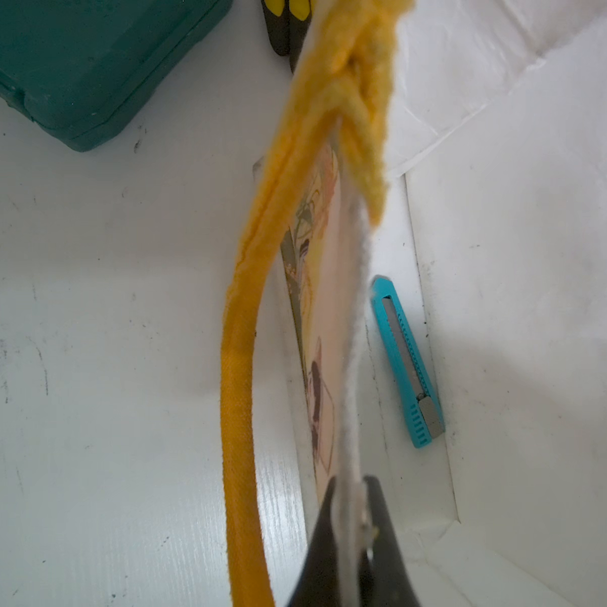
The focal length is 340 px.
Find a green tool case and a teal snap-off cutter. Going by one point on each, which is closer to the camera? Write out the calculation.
Green tool case: at (77, 59), depth ≈ 19.9 cm
Teal snap-off cutter: at (421, 405), depth ≈ 30.2 cm
Depths: 19.9 < 30.2
Answer: green tool case
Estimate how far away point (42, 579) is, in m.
0.221
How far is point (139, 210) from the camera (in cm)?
25.1
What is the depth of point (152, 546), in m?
0.241
